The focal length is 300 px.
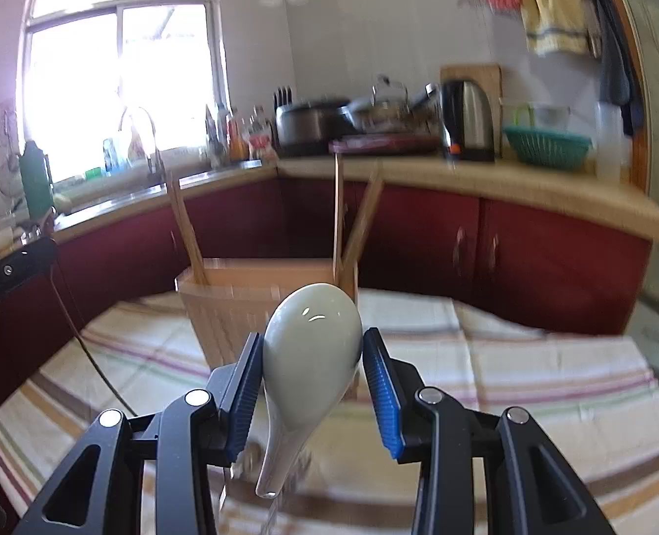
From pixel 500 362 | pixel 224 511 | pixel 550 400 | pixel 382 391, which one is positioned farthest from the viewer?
pixel 500 362

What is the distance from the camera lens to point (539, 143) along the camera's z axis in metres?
0.607

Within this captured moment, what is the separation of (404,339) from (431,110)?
0.876 metres

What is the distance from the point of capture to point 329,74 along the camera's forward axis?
4.516 feet

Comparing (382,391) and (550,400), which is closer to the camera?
(382,391)

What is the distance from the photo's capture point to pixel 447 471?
5.2 cm

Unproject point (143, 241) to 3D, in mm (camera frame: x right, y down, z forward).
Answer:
(-542, -76, 760)

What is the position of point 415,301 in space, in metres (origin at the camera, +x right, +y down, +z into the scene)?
(0.154, 0.061, 0.521)

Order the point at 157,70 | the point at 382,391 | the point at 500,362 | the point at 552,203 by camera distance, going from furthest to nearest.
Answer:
the point at 157,70
the point at 552,203
the point at 500,362
the point at 382,391

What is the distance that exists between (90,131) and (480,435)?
5.453ft

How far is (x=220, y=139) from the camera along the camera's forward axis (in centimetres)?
128.0

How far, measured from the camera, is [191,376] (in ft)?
1.178

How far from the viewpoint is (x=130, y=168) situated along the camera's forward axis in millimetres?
1122

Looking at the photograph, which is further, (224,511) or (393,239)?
(393,239)

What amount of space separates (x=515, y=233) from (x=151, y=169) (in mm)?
1321

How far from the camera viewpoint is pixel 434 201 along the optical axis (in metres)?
0.624

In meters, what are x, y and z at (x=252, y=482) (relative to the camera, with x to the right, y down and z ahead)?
(-0.069, 0.203, 0.224)

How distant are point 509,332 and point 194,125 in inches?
63.71

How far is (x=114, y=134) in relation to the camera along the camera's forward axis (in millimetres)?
1015

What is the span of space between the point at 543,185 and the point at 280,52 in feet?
5.490

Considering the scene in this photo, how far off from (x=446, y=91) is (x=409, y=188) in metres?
0.278

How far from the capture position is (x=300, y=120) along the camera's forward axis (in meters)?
1.040
